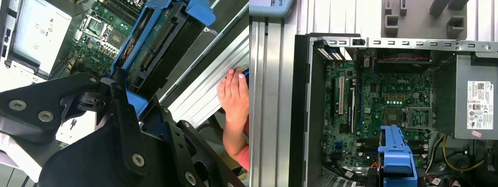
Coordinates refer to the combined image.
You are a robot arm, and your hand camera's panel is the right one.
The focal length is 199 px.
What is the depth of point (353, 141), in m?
0.455
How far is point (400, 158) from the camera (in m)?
0.130
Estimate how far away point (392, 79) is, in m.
0.460
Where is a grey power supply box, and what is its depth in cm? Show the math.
Pixel: (472, 100)
Edge pixels: (468, 139), (471, 56)
Size in the image = √((471 - 468)² + (139 - 56)²) = 83 px
Physical size ≈ 13.2 cm
Distance from the camera = focal length · physical size / size in the image = 199 · 13.2 / 83 = 31.6 cm
